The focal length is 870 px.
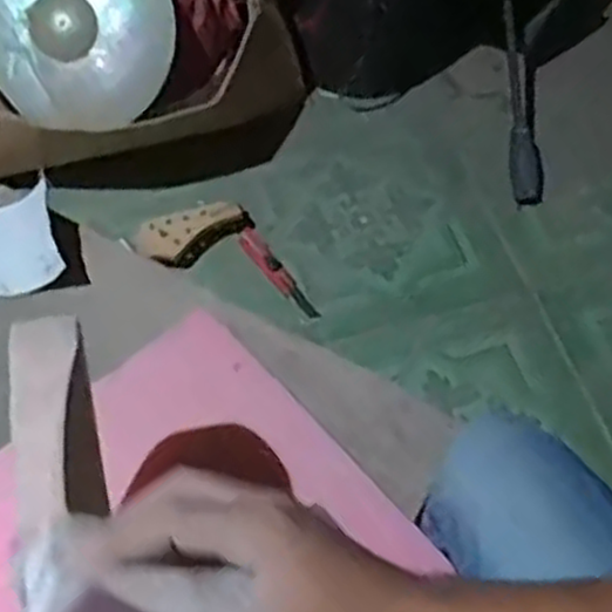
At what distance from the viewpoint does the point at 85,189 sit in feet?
4.268

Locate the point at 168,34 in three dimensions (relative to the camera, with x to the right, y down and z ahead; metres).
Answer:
(-0.184, -0.359, 1.207)

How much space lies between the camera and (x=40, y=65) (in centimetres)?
120.0

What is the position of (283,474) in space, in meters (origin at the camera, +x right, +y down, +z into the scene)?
(-0.019, 0.144, 0.725)

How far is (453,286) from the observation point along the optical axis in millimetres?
1295

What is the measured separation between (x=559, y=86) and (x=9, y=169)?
85.8cm

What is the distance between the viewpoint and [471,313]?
4.184ft

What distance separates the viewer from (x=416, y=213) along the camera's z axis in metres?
1.364

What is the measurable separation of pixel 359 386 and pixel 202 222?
593 mm

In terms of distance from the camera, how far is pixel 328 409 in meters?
0.759

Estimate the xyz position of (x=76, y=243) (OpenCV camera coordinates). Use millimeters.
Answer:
(-217, -57, 838)

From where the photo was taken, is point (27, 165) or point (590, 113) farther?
point (590, 113)

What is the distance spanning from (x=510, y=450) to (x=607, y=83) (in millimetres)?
1002

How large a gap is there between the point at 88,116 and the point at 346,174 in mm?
405

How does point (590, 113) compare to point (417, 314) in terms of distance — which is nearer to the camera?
point (417, 314)

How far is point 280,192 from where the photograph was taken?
53.81 inches

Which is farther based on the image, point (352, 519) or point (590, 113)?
point (590, 113)

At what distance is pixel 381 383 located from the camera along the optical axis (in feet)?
2.527

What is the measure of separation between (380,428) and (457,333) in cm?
53.5

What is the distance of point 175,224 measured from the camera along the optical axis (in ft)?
4.218

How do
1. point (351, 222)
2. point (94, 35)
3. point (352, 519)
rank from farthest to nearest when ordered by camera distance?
point (351, 222) > point (94, 35) > point (352, 519)

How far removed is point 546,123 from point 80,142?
0.731m

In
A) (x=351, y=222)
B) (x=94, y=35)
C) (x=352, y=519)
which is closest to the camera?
(x=352, y=519)
